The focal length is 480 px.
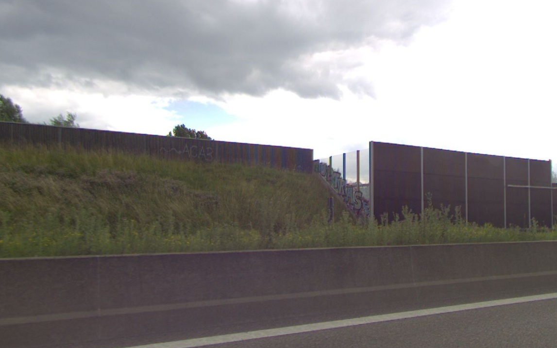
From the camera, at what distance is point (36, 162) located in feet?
102

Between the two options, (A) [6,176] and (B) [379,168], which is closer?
(A) [6,176]

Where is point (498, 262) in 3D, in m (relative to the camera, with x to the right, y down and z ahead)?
(4.28, 1.64, 9.07)

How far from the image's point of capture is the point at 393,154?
3553 centimetres

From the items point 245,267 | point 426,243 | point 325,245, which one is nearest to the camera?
point 245,267

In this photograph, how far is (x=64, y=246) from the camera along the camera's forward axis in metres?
5.83

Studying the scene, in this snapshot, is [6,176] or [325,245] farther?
[6,176]

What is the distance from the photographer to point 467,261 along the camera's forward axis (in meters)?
8.65

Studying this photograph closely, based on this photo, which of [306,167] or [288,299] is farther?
[306,167]

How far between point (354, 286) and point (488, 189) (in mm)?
37533

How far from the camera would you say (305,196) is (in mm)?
38827

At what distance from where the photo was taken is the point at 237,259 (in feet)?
21.2

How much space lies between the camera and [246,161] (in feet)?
136

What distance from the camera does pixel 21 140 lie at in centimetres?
3370

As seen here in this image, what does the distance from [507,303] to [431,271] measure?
4.16ft

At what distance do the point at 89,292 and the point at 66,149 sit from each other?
102 feet

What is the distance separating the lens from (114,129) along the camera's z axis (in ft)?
121

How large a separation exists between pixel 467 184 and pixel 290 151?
15.6 metres

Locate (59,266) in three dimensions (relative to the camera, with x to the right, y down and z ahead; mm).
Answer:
(-2456, 998, 5377)

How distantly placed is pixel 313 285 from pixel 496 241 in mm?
4326

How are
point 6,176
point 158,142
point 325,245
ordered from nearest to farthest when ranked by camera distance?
point 325,245
point 6,176
point 158,142

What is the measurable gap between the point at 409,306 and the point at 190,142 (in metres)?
33.9

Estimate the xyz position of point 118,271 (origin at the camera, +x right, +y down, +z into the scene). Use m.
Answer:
(-1.90, 1.12, 5.69)
